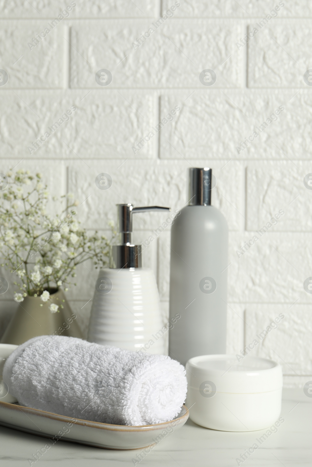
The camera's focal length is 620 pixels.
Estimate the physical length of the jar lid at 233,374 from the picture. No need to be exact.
9 centimetres.
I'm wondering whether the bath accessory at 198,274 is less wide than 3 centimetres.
No.
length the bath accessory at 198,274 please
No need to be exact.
19 centimetres.
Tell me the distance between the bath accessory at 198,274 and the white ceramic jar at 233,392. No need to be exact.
13 centimetres.
